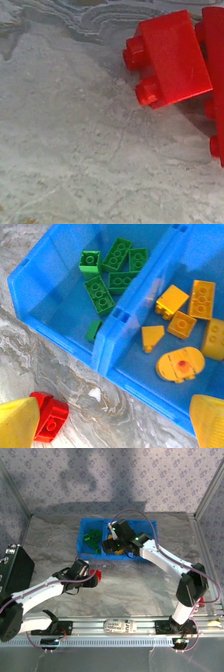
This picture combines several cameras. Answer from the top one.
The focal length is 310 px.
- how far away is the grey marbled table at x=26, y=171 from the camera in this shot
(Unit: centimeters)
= 13.9
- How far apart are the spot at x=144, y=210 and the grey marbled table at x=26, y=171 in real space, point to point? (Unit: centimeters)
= 5.4
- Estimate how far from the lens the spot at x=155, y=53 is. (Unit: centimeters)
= 11.1
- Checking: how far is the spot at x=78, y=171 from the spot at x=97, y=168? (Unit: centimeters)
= 0.8
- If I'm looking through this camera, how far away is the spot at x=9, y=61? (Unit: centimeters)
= 14.1
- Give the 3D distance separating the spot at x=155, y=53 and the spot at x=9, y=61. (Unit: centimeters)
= 6.5
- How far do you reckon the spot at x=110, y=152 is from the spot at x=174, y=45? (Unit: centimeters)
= 5.6
